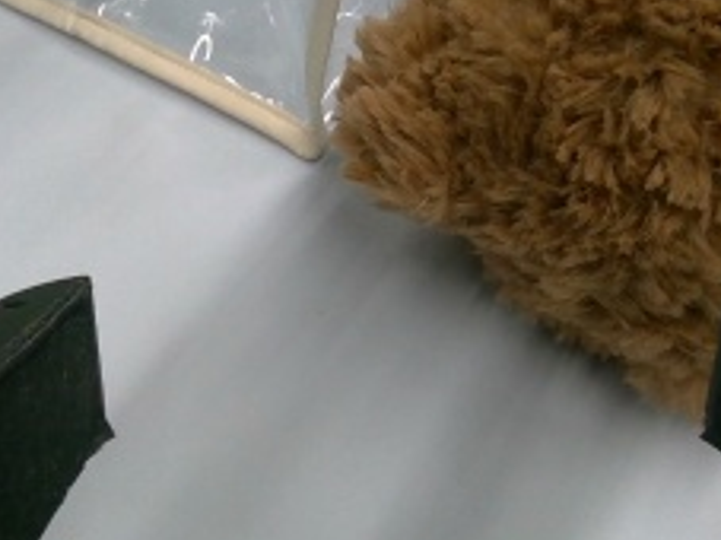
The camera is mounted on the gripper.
1. How far does the camera sit from the surface at (x=49, y=366)?
about 77 mm
2. Of the two, the surface at (x=389, y=271) and the surface at (x=296, y=478), which is closest to the camera?
the surface at (x=296, y=478)
3. Estimate the distance that separates the surface at (x=52, y=96) and the surface at (x=592, y=471).
about 223 mm
4. I'm trying to figure out if the surface at (x=535, y=481) or the surface at (x=52, y=96) is closer to the camera. Which?
the surface at (x=535, y=481)
5. Is it more than 490 mm from the camera to the surface at (x=258, y=338)?
no
6. Depth of the surface at (x=592, y=471) from the viewer?
about 191 mm
